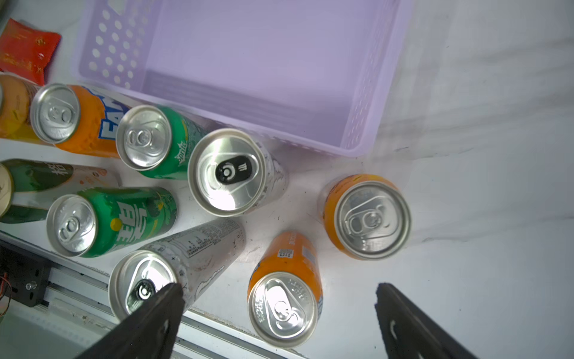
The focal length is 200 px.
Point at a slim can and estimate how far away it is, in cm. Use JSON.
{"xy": [190, 257], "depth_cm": 15.3}
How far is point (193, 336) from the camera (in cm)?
28.3
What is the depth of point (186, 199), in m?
0.29
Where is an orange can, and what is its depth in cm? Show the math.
Position in the image: (284, 289)
Edge pixels: (247, 289), (322, 289)
Size in pixels = 322 - 247 = 75 px
Physical size ≈ 5.8 cm
Depth = focal length × physical size / size in pixels = 200 × 5.8 / 75 = 15.5 cm
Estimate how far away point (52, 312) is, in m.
0.32
